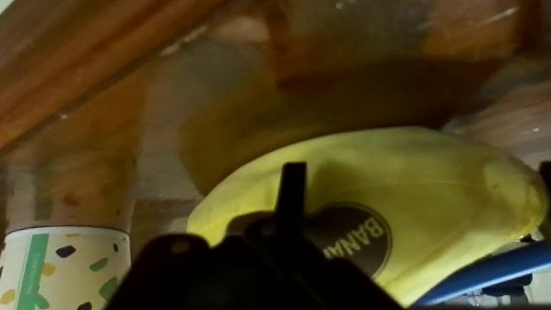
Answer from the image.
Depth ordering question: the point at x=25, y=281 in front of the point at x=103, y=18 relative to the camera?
no
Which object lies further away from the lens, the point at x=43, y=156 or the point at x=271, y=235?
the point at x=43, y=156
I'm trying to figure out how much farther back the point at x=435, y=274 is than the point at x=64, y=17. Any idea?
0.032 metres
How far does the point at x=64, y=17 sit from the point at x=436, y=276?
0.125 metres
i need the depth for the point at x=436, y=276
0.161 metres
